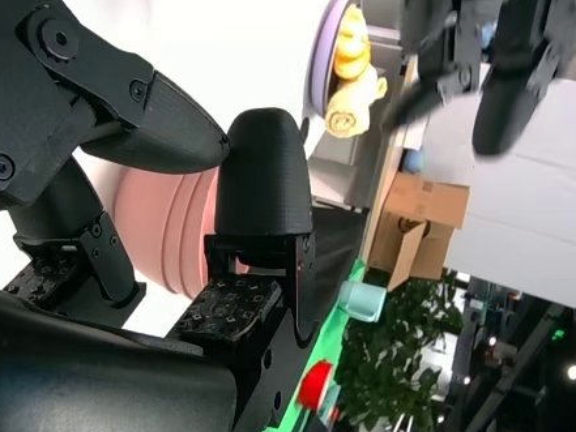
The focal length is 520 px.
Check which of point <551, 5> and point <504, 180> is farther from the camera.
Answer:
point <504, 180>
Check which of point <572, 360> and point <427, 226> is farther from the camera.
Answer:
point <572, 360>
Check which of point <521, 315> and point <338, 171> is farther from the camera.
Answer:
point <521, 315>
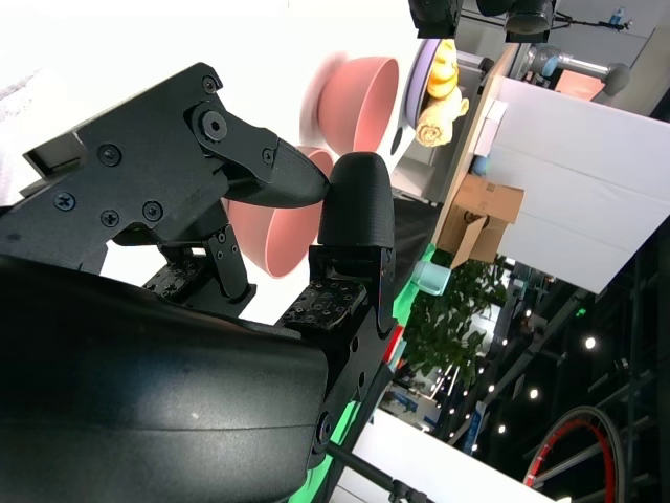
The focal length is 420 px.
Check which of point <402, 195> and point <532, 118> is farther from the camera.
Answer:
point <532, 118>
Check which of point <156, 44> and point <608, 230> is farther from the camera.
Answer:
point <608, 230>
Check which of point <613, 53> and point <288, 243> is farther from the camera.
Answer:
point <613, 53>
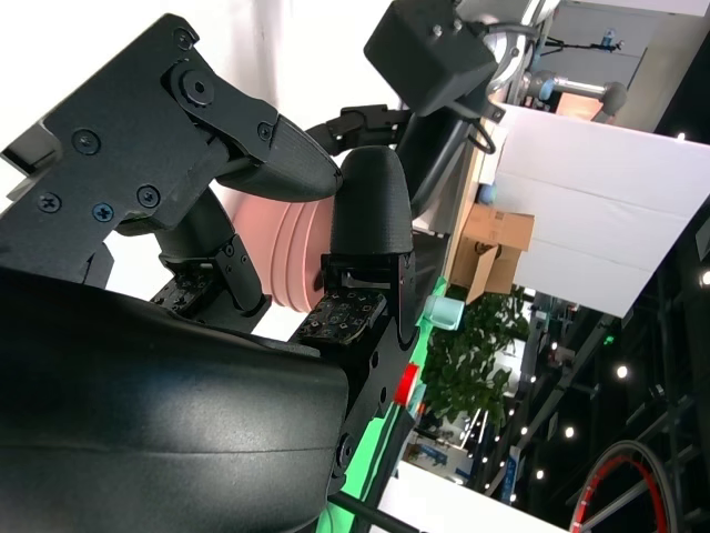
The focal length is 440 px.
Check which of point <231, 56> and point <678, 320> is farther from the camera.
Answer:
point <678, 320>
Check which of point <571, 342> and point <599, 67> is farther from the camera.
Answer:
point <571, 342>
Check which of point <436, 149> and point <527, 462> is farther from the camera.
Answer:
point <527, 462>
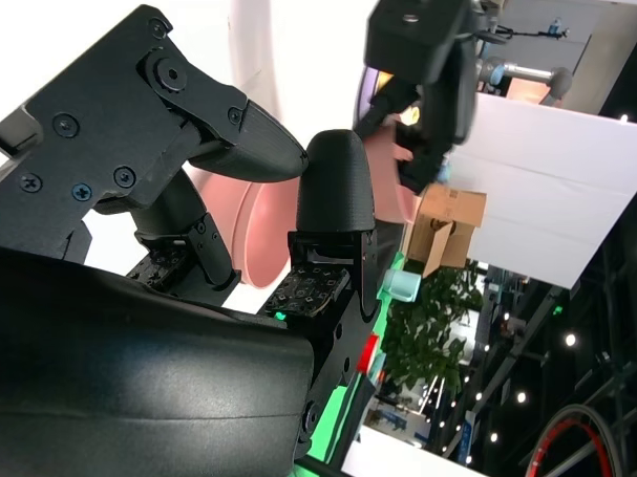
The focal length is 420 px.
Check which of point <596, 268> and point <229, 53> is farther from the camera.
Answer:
point <596, 268>
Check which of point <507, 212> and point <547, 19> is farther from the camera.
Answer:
point <547, 19>
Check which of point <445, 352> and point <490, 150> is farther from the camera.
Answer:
point <445, 352>
